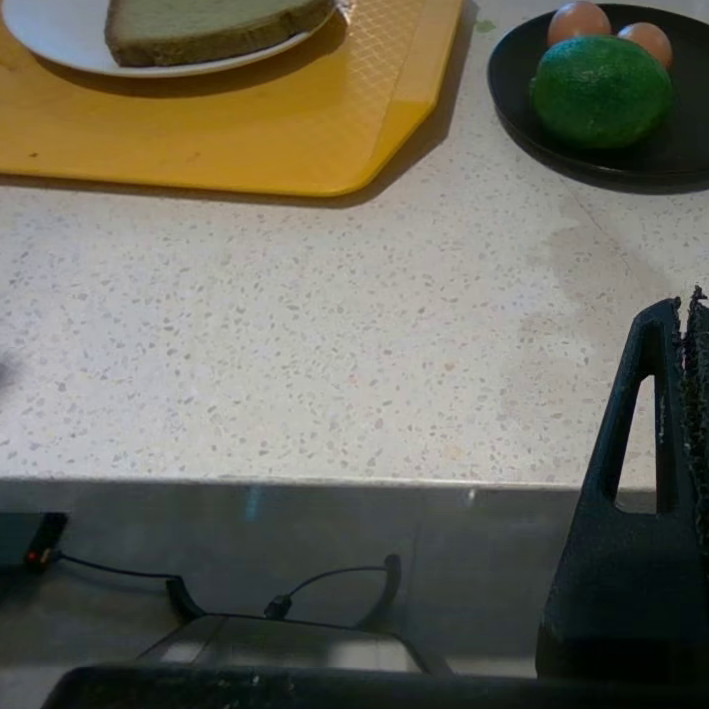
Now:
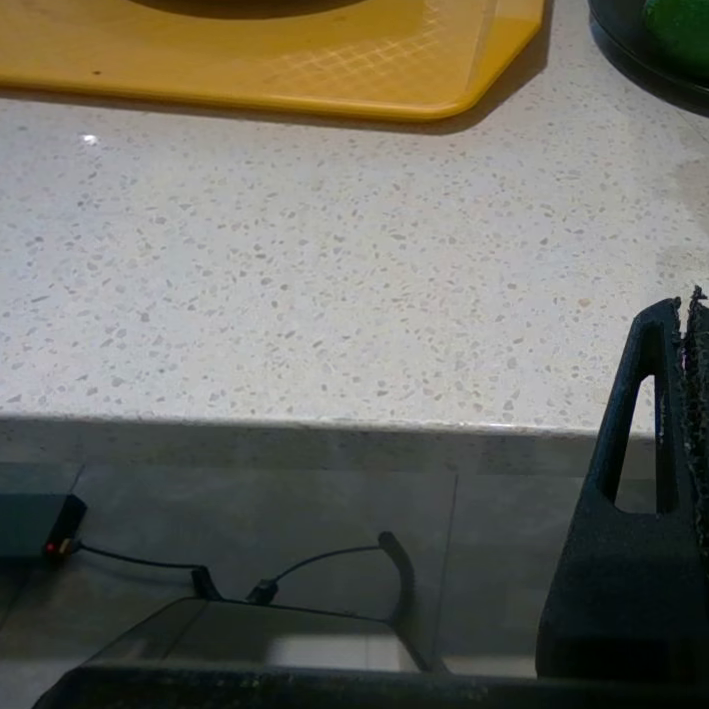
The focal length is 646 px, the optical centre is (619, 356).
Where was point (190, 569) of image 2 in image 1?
[165, 578]
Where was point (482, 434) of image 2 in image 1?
[346, 487]
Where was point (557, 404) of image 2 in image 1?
[414, 460]
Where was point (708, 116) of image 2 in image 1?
[589, 184]
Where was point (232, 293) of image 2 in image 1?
[141, 363]
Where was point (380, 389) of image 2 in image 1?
[262, 449]
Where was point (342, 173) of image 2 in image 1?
[248, 248]
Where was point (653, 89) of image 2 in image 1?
[542, 158]
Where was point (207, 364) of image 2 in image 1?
[114, 428]
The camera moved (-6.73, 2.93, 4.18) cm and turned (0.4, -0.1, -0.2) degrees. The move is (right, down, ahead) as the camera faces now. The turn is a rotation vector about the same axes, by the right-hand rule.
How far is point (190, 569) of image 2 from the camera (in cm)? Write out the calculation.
Match in image 1: (165, 578)
Lens distortion: small
Without the rotation = (165, 578) rotated by (-0.4, 0.1, 0.2) degrees = (165, 581)
Disparity in x = 165 − 190 = -25 px
Pixels from centre = 165 − 619 = -454 px
Depth = (focal length × move right − pixels from centre × move ahead) / disparity = (646 × (-6.73) − (-454) × 4.18) / (-25) = (-4347.58 − (-1897.72)) / (-25) = -2449.86 / (-25) = 98.0 cm
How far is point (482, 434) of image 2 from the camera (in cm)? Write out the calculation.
Match in image 1: (346, 487)
Lens distortion: small
Without the rotation = (346, 487) rotated by (-0.4, 0.1, 0.2) degrees = (346, 491)
Disparity in x = 346 − 482 = -136 px
Pixels from centre = 346 − 619 = -273 px
Depth = (focal length × move right − pixels from centre × move ahead) / disparity = (646 × (-6.73) − (-273) × 4.18) / (-136) = (-4347.58 − (-1141.14)) / (-136) = -3206.44 / (-136) = 23.6 cm
